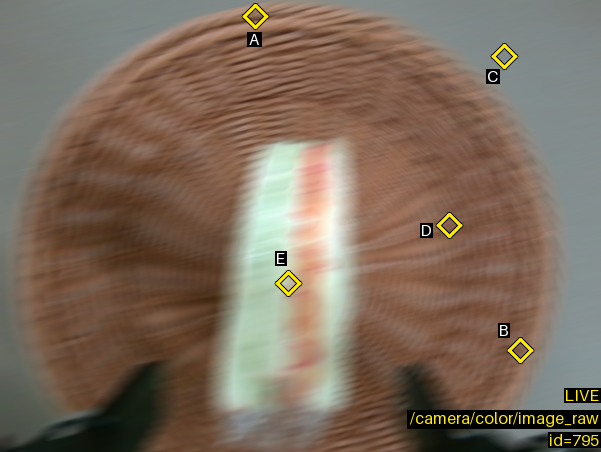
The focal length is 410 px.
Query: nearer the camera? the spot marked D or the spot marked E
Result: The spot marked E, by the look of it.
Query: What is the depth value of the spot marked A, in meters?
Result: About 0.206 m from the camera.
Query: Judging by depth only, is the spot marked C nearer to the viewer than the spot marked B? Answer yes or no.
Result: no
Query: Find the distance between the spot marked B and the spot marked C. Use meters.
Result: roughly 0.189 m
